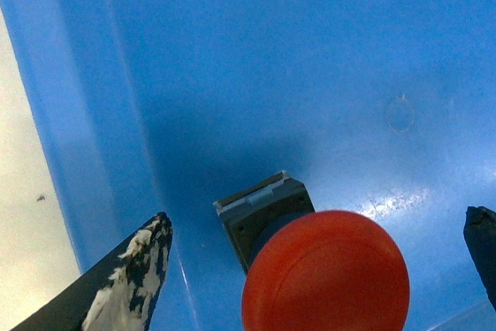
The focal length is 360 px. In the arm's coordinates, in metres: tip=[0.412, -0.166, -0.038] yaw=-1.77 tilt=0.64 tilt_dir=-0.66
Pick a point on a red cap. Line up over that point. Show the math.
Red cap: at (325, 280)
Where the gripper would land: (321, 223)
Offset right in the picture: about -0.009 m
Offset up in the picture: about -0.008 m
Picture right, in the arm's axes = (cos(yaw), sin(yaw)) = (cos(-1.77), sin(-1.77)) = (-0.198, -0.980)
Picture up, in the arm's axes = (-sin(yaw), cos(yaw)) = (0.980, -0.198)
Move = offset right * picture right + offset up * picture up = -0.009 * (-0.198, -0.980) + (-0.008) * (0.980, -0.198) = (-0.006, 0.010) m
New position = tip + move = (0.412, -0.166) + (-0.006, 0.010) = (0.406, -0.156) m
Distance to move = sqrt((-0.006)^2 + 0.010^2) = 0.012 m
Already lined up (within 0.02 m)? 0.012 < 0.02, so yes
